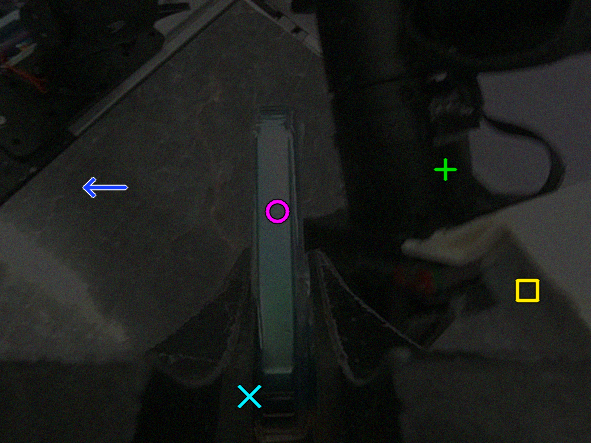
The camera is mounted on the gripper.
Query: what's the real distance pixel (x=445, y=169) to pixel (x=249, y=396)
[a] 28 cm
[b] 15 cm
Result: [b]
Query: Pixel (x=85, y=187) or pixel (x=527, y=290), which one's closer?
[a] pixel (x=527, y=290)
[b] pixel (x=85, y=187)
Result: [a]
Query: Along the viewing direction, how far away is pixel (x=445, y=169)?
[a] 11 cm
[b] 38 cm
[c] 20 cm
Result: [c]
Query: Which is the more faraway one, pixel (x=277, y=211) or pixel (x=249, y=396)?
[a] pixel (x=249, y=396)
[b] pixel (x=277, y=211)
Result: [b]
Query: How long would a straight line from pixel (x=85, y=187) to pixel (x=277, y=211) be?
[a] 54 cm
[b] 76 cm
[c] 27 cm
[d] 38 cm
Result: [d]
